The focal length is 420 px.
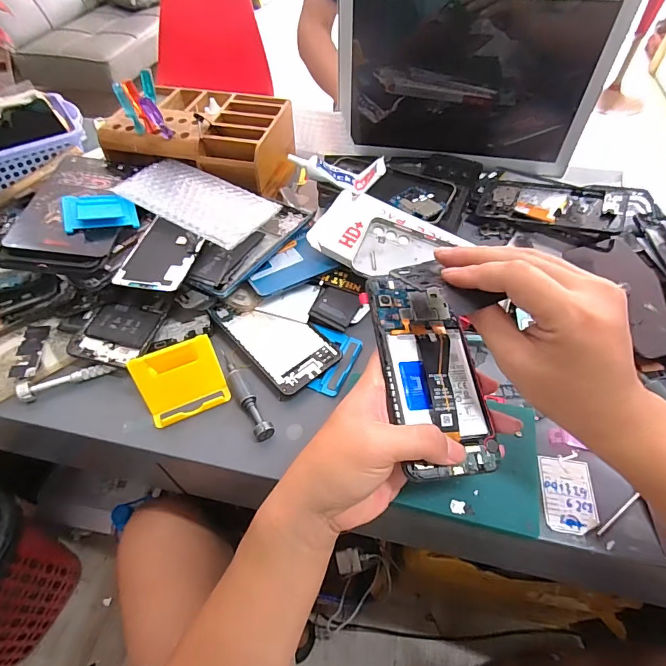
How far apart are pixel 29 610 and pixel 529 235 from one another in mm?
1081

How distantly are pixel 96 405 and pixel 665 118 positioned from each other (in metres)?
2.884

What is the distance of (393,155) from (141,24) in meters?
2.232

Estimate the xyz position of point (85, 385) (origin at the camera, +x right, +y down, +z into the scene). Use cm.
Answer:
(-24.2, 5.2, 40.8)

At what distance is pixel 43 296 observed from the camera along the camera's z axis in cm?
44.4

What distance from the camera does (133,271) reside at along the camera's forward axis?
423 millimetres

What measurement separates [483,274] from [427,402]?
0.098 m

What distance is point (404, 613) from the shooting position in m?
0.883

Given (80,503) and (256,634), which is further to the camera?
(80,503)

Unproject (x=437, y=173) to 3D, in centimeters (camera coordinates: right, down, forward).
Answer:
(14.1, -21.6, 56.3)

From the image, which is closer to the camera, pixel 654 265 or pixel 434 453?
pixel 434 453

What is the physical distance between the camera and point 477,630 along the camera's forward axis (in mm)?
885

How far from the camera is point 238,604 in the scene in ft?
0.962

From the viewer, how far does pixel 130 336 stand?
1.364 feet

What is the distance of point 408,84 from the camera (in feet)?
2.272

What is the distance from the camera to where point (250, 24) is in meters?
1.322

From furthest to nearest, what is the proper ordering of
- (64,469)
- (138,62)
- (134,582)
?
(138,62)
(64,469)
(134,582)

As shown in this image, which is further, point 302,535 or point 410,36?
point 410,36

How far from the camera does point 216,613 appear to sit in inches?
11.65

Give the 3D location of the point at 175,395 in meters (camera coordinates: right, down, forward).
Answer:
(-0.144, 0.057, 0.381)

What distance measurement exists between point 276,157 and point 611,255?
1.364 ft

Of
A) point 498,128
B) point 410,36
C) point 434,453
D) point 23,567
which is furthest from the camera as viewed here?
point 410,36

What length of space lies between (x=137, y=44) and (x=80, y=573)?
7.346 feet
